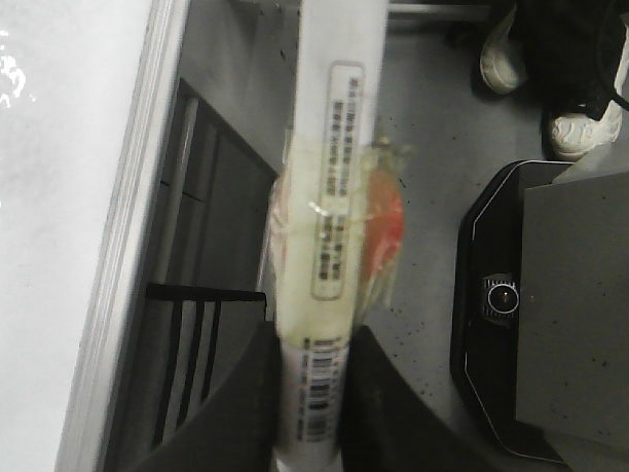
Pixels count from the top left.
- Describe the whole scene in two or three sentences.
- A long, pale object with a printed label and a barcode stands out in the middle of the view, with a blurry patch of red beside it. A white surface with a pale edge runs down the left side, and a grey floor is visible below. On the right are someone's light-coloured shoes and a black-edged object with a dial-like part.
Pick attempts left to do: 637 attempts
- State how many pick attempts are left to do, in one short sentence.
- There are 637 attempts left to do.
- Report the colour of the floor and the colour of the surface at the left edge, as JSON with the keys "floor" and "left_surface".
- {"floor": "grey", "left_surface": "white"}
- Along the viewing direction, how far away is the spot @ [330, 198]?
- 9.2 cm
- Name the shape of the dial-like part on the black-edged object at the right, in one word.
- Round
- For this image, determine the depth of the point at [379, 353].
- 10.0 cm
